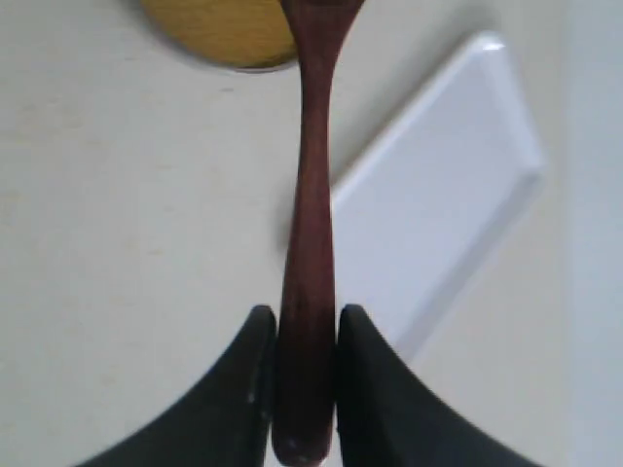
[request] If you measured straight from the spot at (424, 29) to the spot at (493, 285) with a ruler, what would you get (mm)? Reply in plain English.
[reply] Straight-line distance, the spot at (424, 29) to the spot at (493, 285): 274 mm.
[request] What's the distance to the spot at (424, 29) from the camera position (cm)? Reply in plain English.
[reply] The spot at (424, 29) has a depth from the camera of 36.8 cm.
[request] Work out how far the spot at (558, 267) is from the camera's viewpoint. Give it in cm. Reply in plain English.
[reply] The spot at (558, 267) appears at a camera distance of 57.4 cm.
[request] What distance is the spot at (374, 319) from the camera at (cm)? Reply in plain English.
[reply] Looking through the camera, the spot at (374, 319) is about 40.7 cm away.
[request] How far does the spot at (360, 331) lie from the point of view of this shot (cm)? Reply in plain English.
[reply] In camera coordinates, the spot at (360, 331) has a depth of 10.1 cm.
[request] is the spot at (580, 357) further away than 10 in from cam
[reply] yes
